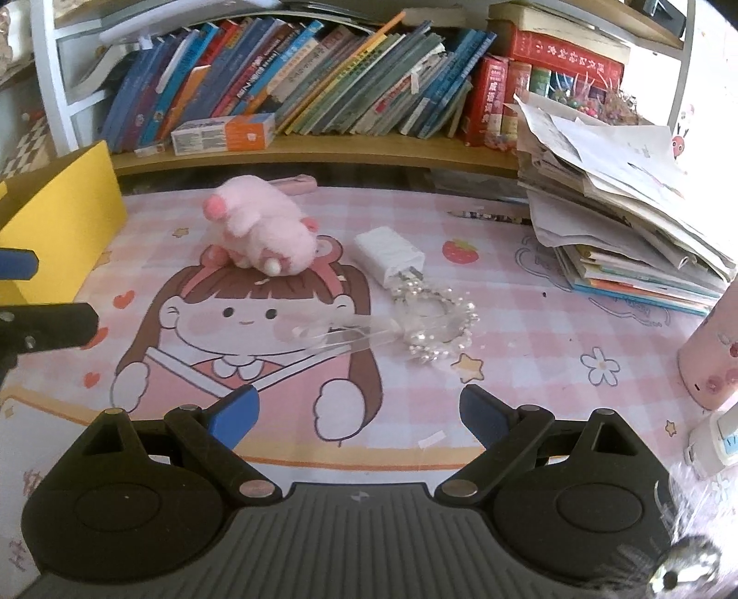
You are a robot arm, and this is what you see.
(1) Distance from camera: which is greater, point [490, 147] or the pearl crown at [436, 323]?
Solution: Point [490, 147], I'd say.
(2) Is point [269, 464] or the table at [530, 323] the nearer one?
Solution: Point [269, 464] is the nearer one.
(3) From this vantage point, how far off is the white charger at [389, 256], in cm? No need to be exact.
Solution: Around 29 cm.
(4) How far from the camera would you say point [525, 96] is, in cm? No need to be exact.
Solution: 37 cm or so.
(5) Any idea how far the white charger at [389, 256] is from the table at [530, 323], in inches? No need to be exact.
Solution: The distance is about 5 in.
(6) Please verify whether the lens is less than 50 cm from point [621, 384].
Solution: Yes
